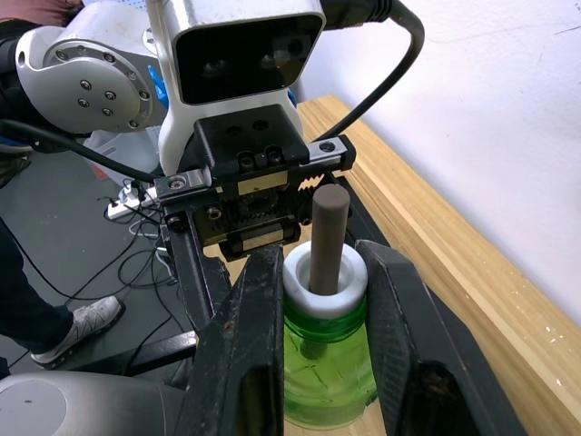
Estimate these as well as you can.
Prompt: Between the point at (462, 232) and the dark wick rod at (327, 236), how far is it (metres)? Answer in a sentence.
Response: The segment joining the dark wick rod at (327, 236) and the point at (462, 232) has a length of 0.365 metres.

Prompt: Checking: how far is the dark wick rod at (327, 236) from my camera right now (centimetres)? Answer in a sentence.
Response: The depth of the dark wick rod at (327, 236) is 7.6 centimetres.

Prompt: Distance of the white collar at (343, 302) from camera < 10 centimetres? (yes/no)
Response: Yes

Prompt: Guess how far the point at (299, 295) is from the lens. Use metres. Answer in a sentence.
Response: The point at (299, 295) has a depth from the camera of 0.083 metres.

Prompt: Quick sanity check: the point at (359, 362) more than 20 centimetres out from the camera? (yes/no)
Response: No

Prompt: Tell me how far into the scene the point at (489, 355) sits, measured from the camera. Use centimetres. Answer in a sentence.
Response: From the lens, the point at (489, 355) is about 29.6 centimetres away.

